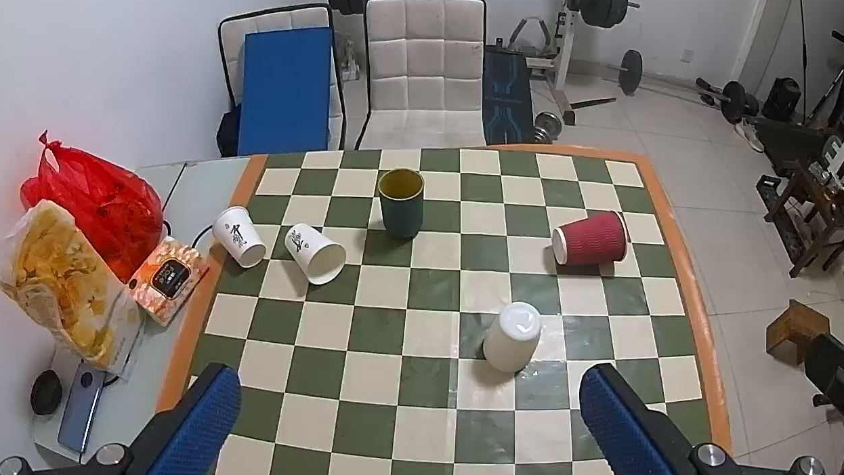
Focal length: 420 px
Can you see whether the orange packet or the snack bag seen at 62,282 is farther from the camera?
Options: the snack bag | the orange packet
the orange packet
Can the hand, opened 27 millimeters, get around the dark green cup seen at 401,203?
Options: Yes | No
No
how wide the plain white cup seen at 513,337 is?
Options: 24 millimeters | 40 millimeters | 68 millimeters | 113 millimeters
68 millimeters
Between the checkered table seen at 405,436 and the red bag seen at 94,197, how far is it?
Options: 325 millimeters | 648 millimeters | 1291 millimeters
648 millimeters
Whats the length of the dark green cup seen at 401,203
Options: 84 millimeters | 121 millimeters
121 millimeters
